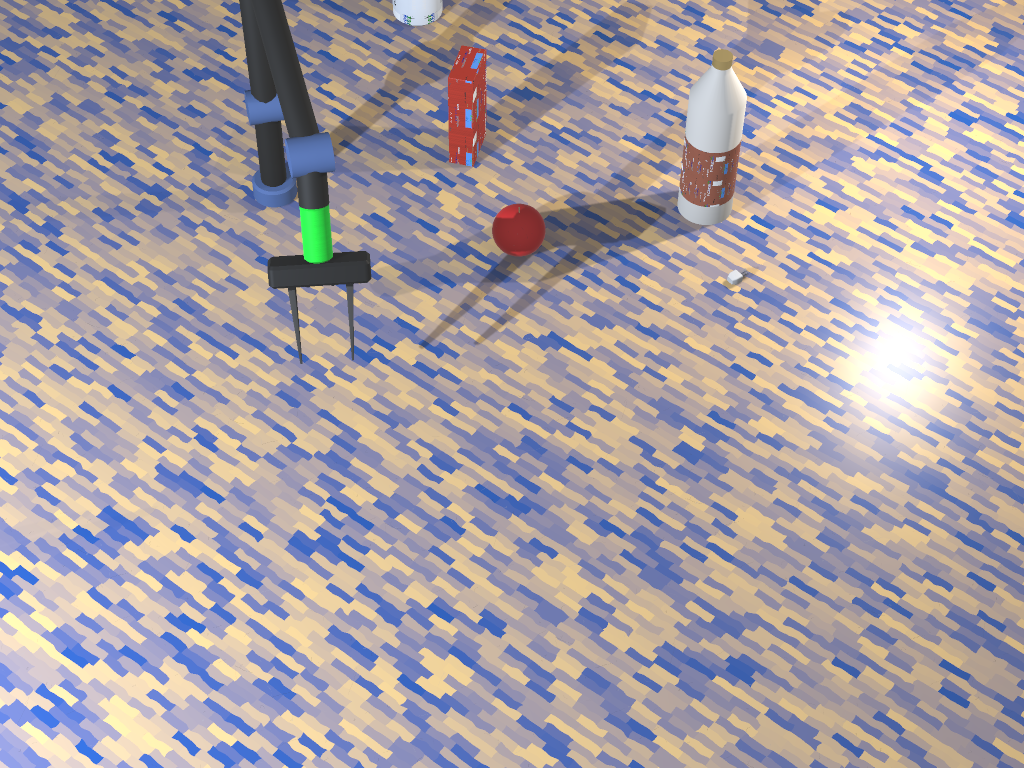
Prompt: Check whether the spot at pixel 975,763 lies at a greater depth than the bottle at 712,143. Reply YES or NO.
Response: NO

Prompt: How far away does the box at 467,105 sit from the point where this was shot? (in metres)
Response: 3.11 metres

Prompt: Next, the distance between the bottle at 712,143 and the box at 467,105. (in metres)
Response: 0.40 metres

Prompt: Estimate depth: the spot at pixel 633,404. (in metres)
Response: 2.88 metres

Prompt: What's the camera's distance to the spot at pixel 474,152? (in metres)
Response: 3.19 metres

